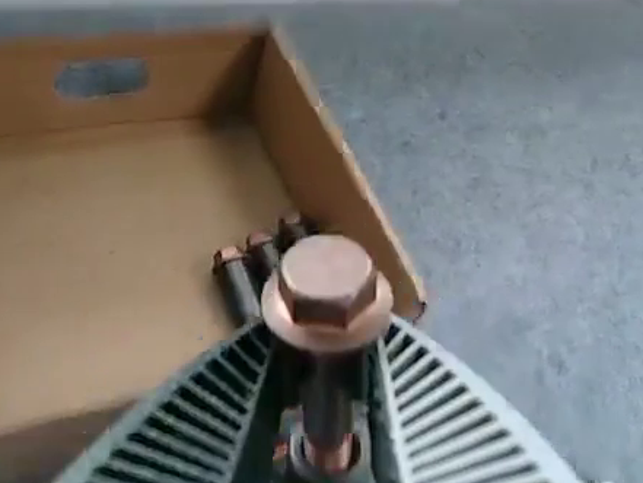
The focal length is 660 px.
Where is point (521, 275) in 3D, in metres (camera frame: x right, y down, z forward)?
(0.109, 0.018, 0.358)

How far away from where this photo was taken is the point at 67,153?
33.8cm

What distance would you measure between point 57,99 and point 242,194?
0.331 ft

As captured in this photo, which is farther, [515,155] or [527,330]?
[515,155]

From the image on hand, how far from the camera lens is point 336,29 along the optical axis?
0.457m

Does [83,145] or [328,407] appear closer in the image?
[328,407]

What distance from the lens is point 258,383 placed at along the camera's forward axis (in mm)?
106

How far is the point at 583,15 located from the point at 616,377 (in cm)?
34.8

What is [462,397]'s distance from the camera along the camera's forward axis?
0.316 feet

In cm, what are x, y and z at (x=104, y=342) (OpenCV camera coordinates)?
(-9.2, 4.3, 28.5)

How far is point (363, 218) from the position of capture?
28.5 centimetres

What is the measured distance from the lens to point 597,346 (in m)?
0.342

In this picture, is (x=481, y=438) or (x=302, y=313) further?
(x=302, y=313)

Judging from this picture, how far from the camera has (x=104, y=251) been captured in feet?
1.017

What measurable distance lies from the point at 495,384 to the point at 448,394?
0.759 feet

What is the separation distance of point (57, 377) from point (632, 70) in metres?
0.468

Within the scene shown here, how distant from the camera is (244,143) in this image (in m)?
0.369

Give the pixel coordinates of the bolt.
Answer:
(327, 291)
